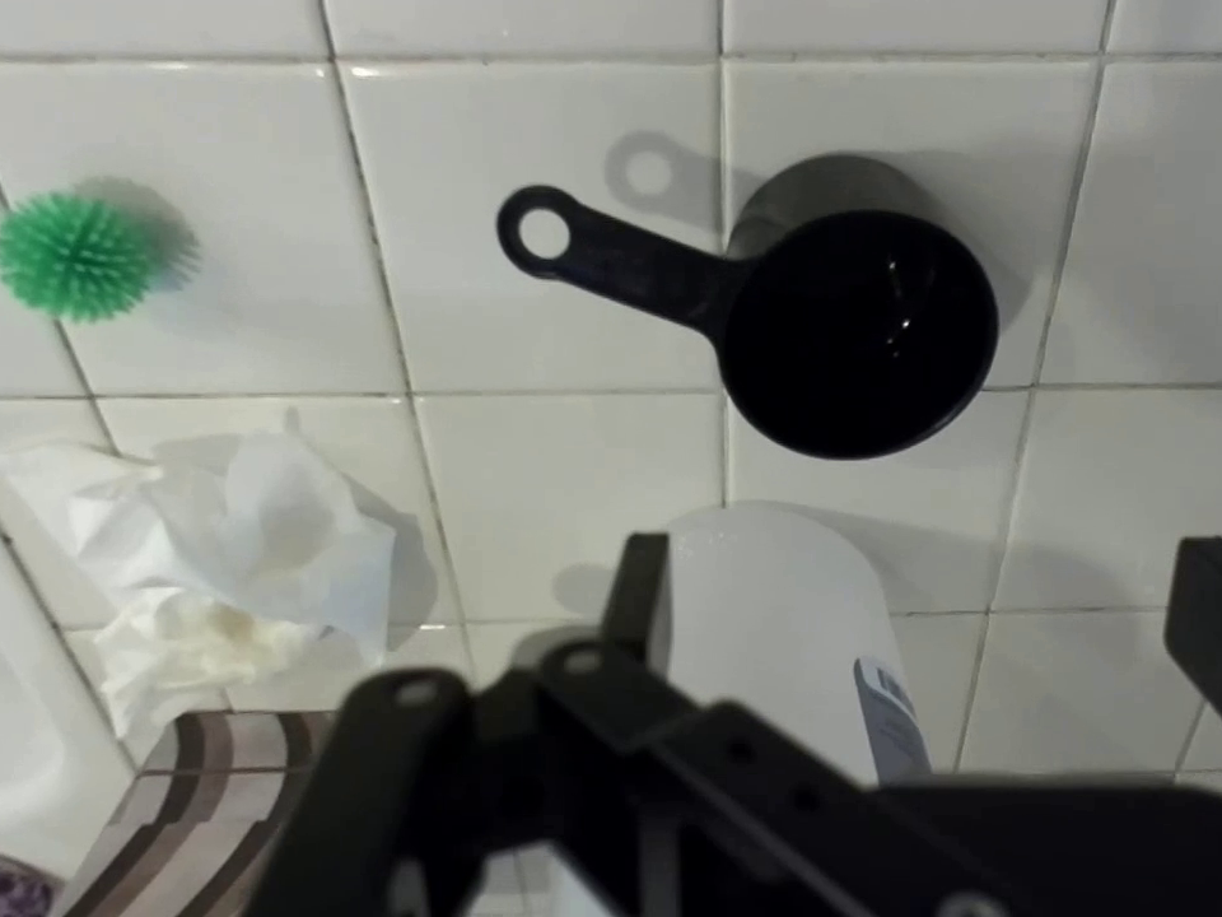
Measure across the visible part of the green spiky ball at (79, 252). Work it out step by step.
Actual size ≈ 3.7 cm
Edges: (55, 318), (100, 198)
Apparent size = sqrt((100 - 55)^2 + (318 - 198)^2) = 128 px
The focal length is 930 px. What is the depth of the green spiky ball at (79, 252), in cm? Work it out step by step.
Distance = focal length * actual size / apparent size = 930 * 3.7 / 128 = 26.9 cm
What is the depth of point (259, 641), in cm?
34.4
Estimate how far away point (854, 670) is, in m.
0.299
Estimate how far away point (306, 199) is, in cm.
28.8
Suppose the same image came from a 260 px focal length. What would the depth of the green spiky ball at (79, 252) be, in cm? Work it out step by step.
Distance = focal length * actual size / apparent size = 260 * 3.7 / 128 = 7.5 cm
